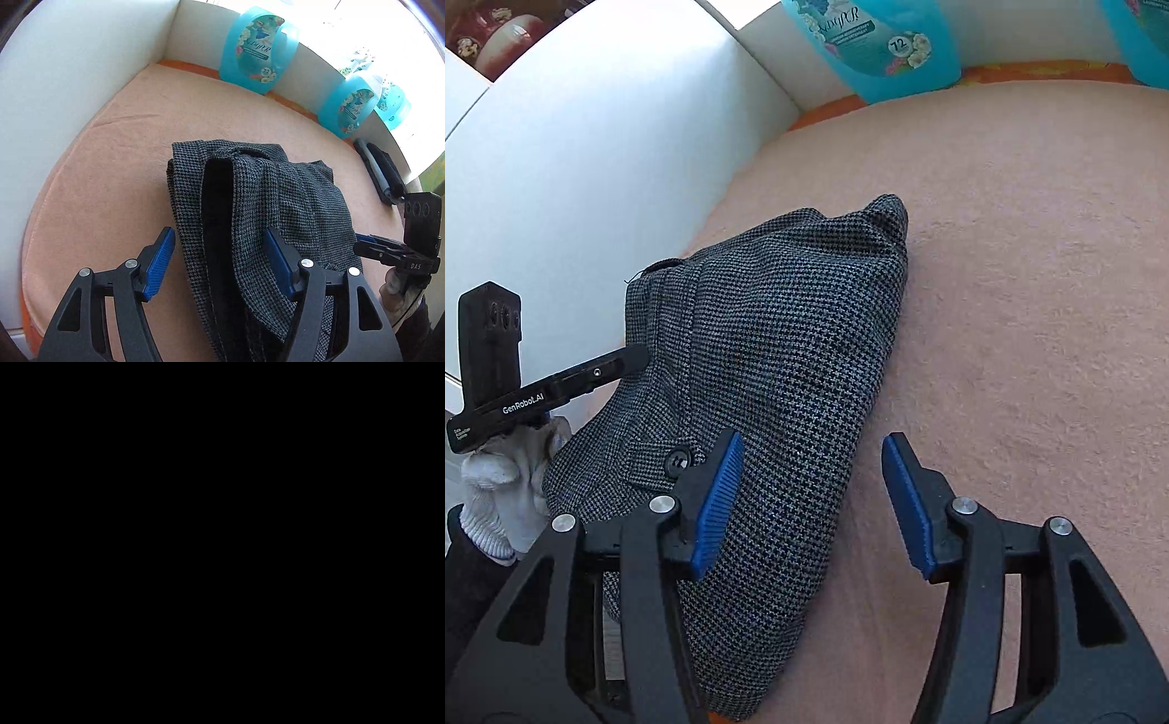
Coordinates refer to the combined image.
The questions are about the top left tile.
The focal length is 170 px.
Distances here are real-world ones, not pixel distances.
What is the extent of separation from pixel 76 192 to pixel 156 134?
0.371ft

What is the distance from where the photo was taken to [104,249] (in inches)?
4.29

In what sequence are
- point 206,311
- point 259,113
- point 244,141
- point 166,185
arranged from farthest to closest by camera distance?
point 259,113 > point 244,141 > point 166,185 > point 206,311

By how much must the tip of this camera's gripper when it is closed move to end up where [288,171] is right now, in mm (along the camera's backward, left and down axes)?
(-12, -61, -46)

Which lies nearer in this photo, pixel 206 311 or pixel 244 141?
pixel 206 311

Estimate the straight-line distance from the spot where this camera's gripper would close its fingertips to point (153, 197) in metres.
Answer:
0.066

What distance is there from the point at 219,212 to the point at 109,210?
96 millimetres

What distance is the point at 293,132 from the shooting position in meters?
0.319

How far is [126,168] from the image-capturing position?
154 millimetres

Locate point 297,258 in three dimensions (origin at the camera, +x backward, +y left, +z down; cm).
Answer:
(-7.7, -4.0, 3.8)

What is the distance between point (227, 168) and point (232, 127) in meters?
0.144

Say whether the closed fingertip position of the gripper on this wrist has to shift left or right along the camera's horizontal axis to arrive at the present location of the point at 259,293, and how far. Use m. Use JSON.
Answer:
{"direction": "right", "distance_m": 0.028}

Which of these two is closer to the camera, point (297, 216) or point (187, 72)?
point (297, 216)

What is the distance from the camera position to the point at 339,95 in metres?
0.355

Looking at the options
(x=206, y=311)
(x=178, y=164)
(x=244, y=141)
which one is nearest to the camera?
(x=206, y=311)

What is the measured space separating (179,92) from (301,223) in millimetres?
267

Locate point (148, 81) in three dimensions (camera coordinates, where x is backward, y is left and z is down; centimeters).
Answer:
(-25.2, 12.8, -18.8)

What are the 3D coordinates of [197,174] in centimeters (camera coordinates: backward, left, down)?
(-13.2, 1.6, -0.8)

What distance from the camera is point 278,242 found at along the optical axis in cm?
9.2

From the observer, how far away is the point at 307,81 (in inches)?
15.45

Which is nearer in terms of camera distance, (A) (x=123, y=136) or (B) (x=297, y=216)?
(B) (x=297, y=216)

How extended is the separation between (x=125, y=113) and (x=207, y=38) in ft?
1.068

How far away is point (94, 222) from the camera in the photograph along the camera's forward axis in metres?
0.117

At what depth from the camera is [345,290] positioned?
0.050 metres

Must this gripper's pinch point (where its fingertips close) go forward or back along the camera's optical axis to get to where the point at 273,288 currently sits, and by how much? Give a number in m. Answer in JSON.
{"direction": "back", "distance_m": 0.032}

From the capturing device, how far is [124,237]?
12.1 cm

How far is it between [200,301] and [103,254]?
8.3 cm
